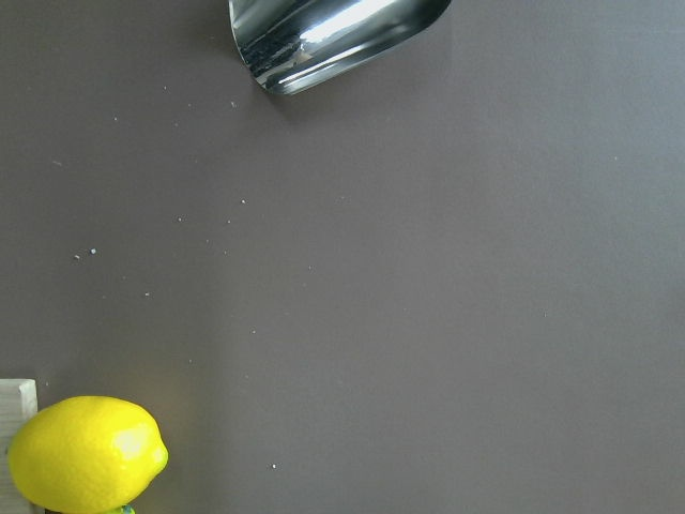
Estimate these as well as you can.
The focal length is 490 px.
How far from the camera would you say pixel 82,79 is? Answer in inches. 12.5 inches.
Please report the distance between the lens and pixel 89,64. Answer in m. 0.318 metres.
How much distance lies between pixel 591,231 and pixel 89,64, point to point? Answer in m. 0.352 metres.
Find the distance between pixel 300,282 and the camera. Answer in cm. 33.5 centimetres.
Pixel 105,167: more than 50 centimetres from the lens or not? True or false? False.
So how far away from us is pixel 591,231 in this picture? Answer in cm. 34.1 centimetres.
